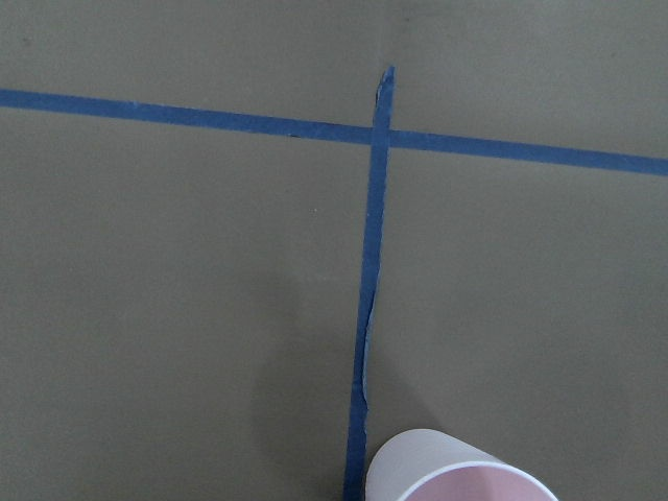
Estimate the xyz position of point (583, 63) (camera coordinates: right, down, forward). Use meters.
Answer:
(0.145, -0.111, 0.282)

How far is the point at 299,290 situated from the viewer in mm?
259

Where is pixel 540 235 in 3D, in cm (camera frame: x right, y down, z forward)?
(11.5, -1.0, 27.1)

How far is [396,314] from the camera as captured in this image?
0.858ft

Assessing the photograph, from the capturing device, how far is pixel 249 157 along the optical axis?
0.26 m

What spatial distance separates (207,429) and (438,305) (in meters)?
0.14

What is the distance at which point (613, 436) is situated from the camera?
26.4 centimetres

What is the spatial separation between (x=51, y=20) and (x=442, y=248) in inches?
9.71

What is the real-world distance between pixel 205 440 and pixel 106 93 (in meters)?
0.19

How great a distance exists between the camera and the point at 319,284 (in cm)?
26.0

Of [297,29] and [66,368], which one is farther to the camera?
[297,29]

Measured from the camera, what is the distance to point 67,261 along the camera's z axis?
9.93 inches

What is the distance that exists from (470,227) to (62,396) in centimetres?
23.2

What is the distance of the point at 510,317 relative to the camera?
0.872 ft

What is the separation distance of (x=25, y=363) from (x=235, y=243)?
0.400ft

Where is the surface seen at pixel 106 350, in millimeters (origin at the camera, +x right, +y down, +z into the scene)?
(-117, 50, 250)

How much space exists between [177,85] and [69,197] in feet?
0.27

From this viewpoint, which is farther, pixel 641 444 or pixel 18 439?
pixel 641 444

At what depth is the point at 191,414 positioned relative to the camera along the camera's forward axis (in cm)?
25.0

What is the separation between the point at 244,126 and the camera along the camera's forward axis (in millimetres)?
265
